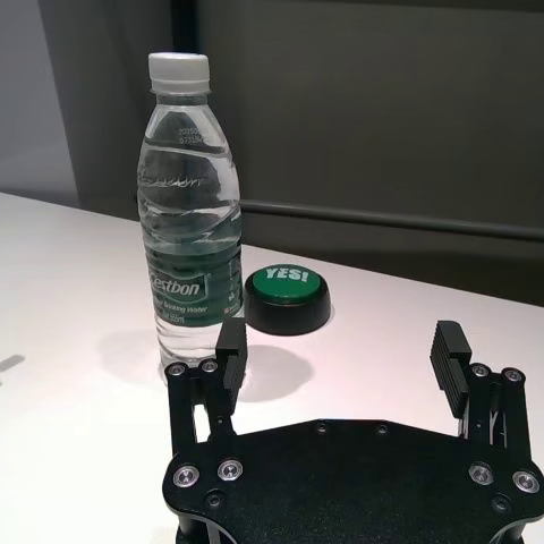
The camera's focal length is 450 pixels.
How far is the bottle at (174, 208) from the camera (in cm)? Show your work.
Physical span ≈ 6.2 cm
Endpoints: (138, 212), (239, 203)
Span in the image = √((239 − 138)² + (212 − 203)²) = 101 px
Distance = focal length × physical span ÷ span in the image = 450 × 6.2 ÷ 101 = 27.6 cm
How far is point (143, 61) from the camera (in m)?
0.84
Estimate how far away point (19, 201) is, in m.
0.68
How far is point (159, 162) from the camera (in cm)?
25.1
